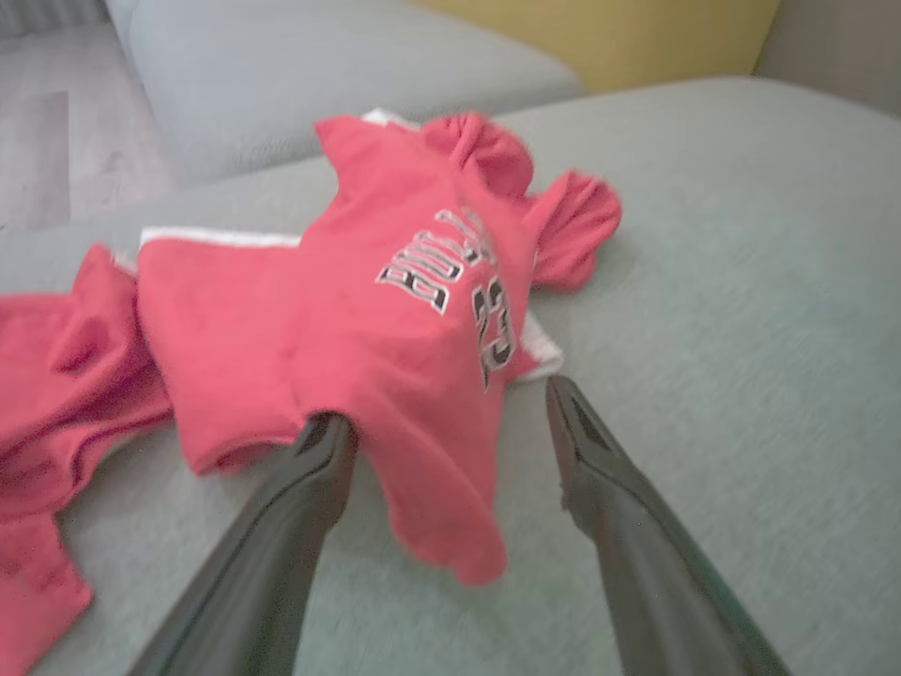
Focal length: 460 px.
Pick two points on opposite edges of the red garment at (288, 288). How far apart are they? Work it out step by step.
Physical size: about 18.9 cm
Opposite edges: (146, 241), (534, 369)
Size in pixels = sqrt((534 - 146)^2 + (369 - 241)^2) = 409 px
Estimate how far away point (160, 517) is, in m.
0.160
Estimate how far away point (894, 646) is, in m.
0.153
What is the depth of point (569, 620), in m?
0.149
